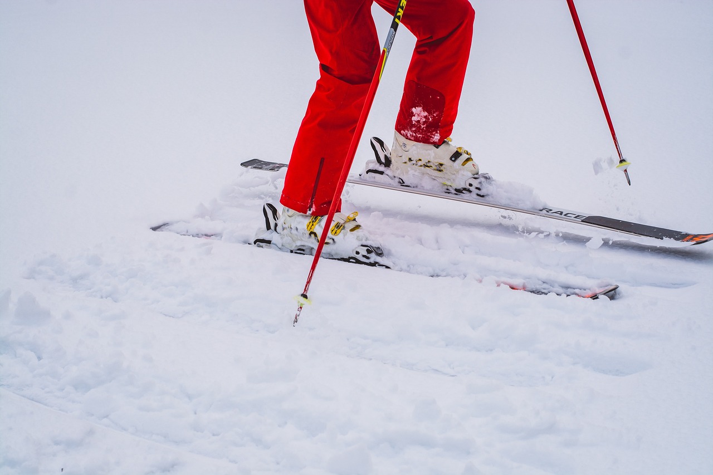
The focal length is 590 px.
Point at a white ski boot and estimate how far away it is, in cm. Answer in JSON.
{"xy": [310, 234], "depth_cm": 193.9}
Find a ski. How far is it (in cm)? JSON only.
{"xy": [499, 282], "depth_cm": 180.7}
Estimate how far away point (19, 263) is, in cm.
183.3
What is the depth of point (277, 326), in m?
1.578
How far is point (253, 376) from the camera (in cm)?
139.0
